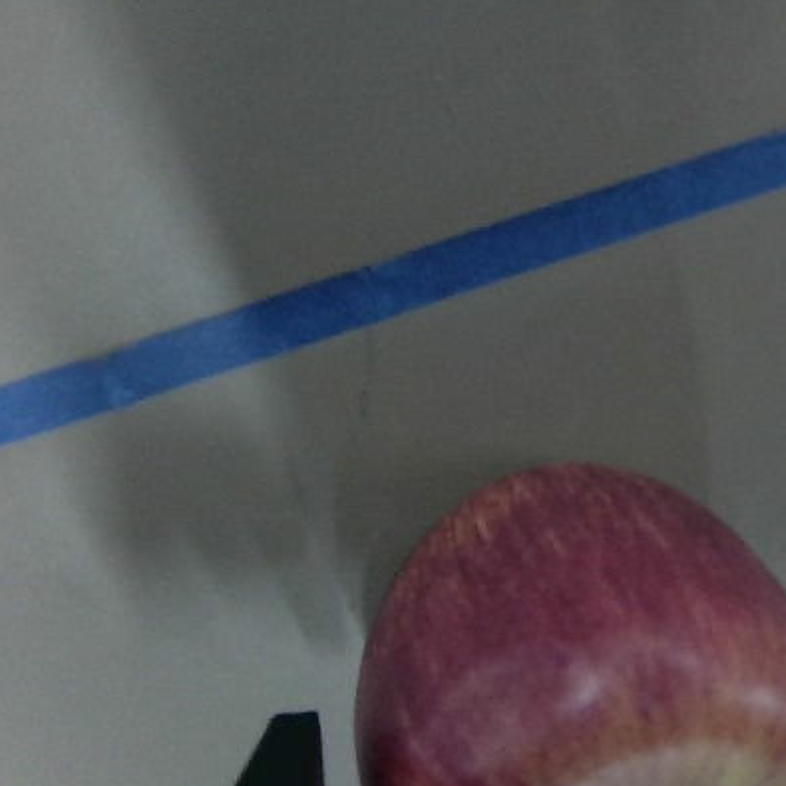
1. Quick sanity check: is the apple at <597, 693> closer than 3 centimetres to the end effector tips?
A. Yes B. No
B
